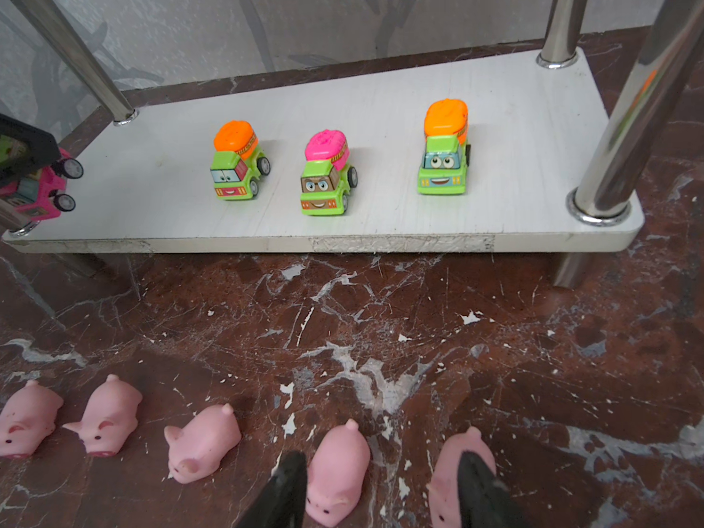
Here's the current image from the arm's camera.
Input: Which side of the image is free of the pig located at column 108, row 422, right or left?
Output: Right
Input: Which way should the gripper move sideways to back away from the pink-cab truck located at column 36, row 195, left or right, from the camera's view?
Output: Right
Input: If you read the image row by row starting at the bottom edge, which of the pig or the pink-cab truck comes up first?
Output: The pig
